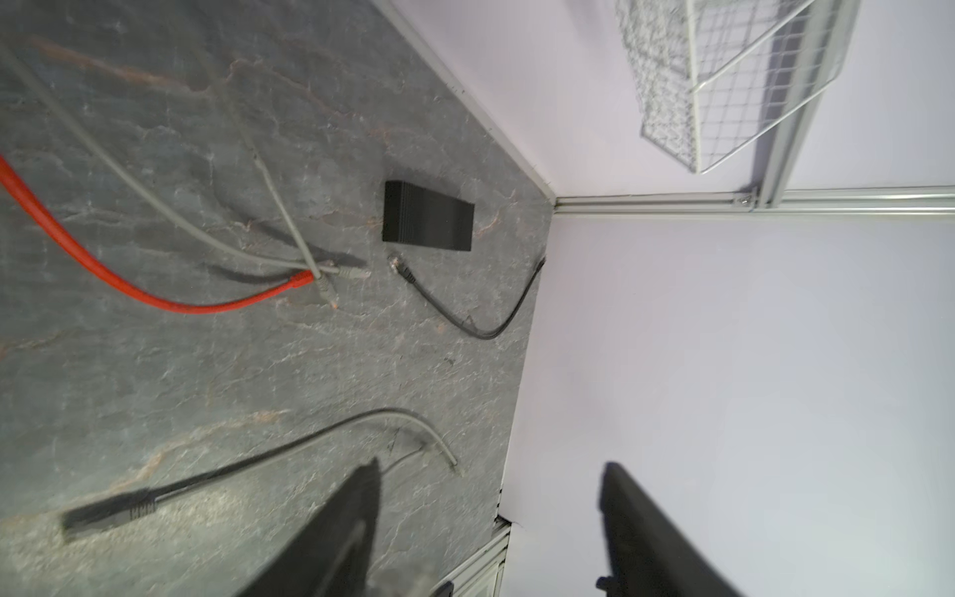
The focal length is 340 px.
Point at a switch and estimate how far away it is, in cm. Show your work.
Position in the image: (428, 217)
Edges: (424, 246), (431, 190)
Size in the image = √((431 - 424)² + (246 - 190)²) = 56 px
Real size ≈ 6.6 cm
Distance from the camera = focal length · real size / size in the image = 340 · 6.6 / 56 = 40.1 cm
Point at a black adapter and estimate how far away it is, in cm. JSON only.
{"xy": [103, 511], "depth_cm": 23.6}
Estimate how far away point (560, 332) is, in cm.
78.4
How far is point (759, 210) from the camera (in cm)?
61.4
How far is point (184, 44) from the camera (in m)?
0.24
